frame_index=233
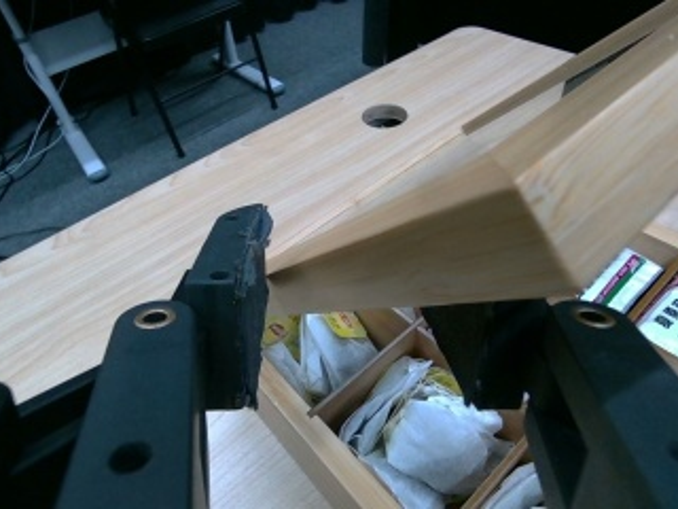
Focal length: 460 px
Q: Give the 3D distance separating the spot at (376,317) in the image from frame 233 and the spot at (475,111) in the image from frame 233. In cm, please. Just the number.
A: 33.5
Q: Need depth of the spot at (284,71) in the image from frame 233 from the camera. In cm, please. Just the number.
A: 207.3
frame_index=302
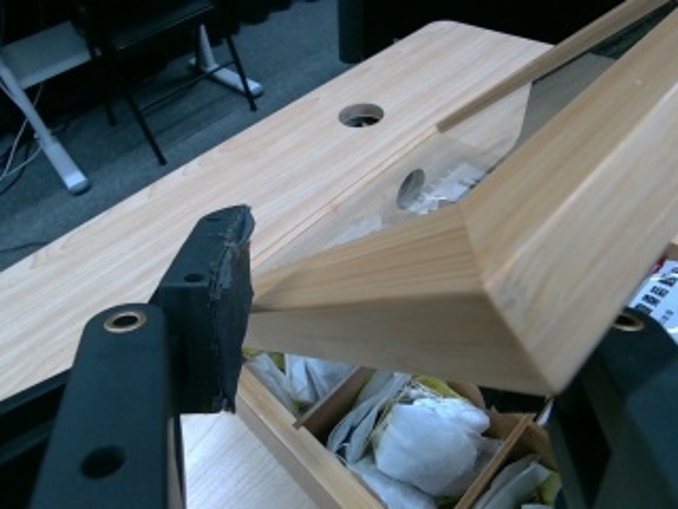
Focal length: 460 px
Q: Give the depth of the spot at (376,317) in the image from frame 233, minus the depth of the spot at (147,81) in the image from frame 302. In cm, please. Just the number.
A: -184.3
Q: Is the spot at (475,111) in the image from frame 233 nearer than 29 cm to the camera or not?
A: No.
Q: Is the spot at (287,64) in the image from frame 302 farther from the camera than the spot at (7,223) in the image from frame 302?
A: Yes.
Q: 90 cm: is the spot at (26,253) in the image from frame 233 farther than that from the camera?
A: No.
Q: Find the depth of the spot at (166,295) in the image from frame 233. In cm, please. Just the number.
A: 35.3
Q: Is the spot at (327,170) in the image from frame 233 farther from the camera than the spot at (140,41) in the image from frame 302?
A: No.
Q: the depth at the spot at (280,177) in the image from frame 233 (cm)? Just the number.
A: 44.9
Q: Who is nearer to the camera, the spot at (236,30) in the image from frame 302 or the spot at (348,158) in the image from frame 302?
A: spot at (348,158) in the image from frame 302
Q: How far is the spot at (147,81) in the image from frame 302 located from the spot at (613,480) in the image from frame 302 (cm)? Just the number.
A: 239.4
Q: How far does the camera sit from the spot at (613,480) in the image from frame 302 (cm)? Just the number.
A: 6.5
